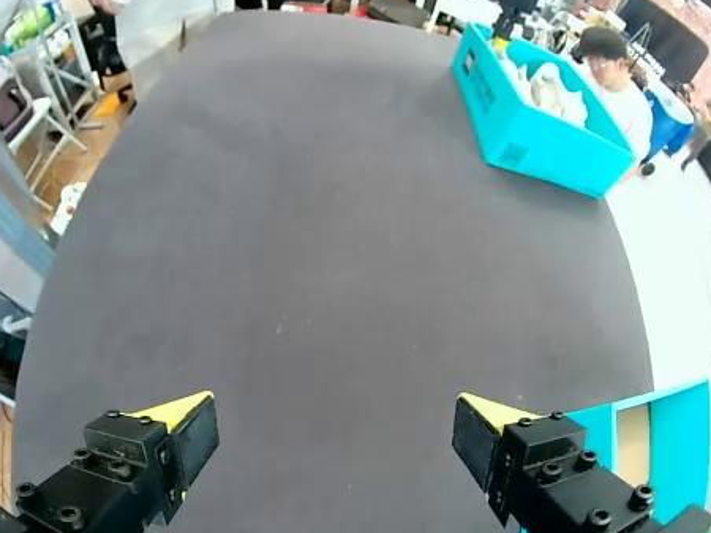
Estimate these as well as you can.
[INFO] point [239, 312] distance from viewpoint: 34.3 centimetres.
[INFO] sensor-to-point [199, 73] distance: 54.4 centimetres.
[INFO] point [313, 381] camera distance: 32.3 centimetres.
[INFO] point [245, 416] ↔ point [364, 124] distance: 46.3 centimetres.
